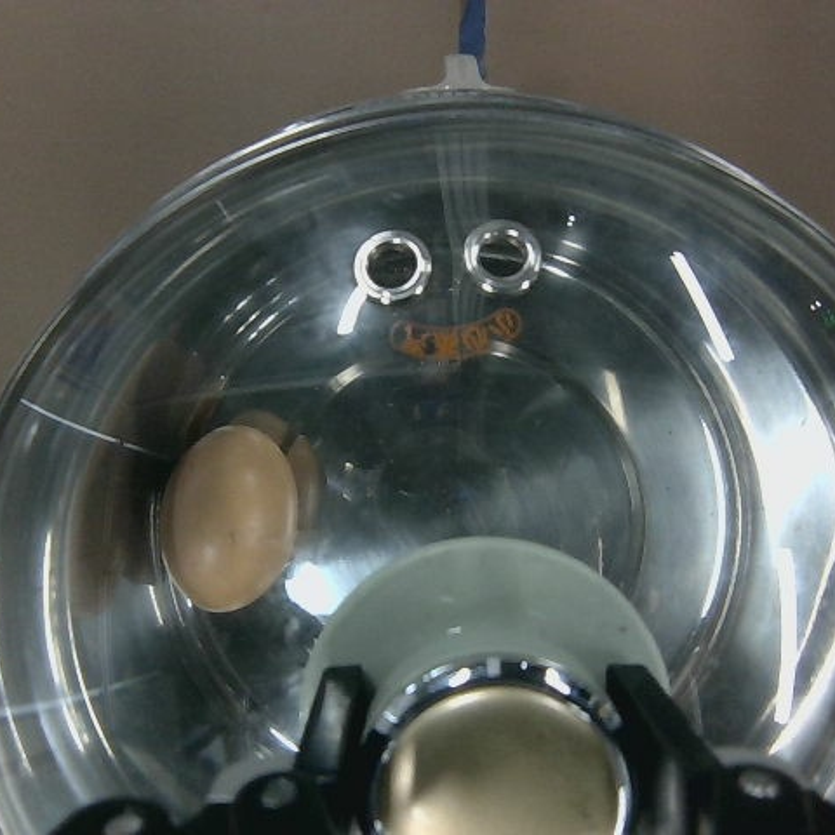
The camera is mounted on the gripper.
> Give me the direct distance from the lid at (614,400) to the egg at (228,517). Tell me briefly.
~0.131 meters
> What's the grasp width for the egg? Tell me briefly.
Close to 0.040 meters.
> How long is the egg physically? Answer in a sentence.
That's around 0.057 meters.
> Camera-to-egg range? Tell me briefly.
0.243 meters.
